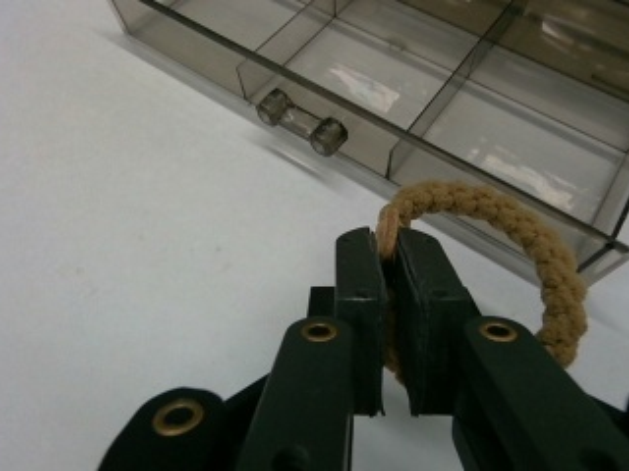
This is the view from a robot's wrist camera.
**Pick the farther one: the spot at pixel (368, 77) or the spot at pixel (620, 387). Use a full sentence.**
Of the spot at pixel (368, 77) and the spot at pixel (620, 387), the one with the larger depth is the spot at pixel (368, 77).

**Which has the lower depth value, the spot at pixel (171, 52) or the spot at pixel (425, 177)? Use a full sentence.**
Between the spot at pixel (171, 52) and the spot at pixel (425, 177), the one more in the foreground is the spot at pixel (425, 177).

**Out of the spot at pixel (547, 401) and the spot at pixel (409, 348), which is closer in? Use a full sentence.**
Depth-wise, of the spot at pixel (547, 401) and the spot at pixel (409, 348), the nearer is the spot at pixel (547, 401).

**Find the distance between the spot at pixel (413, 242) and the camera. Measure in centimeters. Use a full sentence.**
The estimated depth of the spot at pixel (413, 242) from the camera is 9.4 cm.

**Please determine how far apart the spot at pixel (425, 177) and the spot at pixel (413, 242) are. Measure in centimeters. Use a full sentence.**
Going straight from the spot at pixel (425, 177) to the spot at pixel (413, 242) covers 5.8 cm.

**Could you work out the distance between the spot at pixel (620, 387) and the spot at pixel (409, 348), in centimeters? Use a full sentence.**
The Euclidean distance from the spot at pixel (620, 387) to the spot at pixel (409, 348) measures 8.8 cm.

